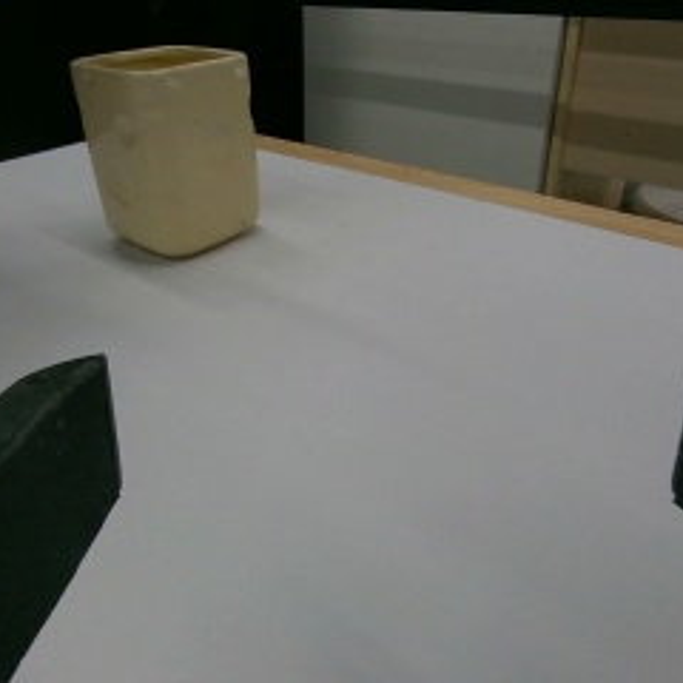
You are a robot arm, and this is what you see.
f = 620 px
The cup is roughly 100 mm across.
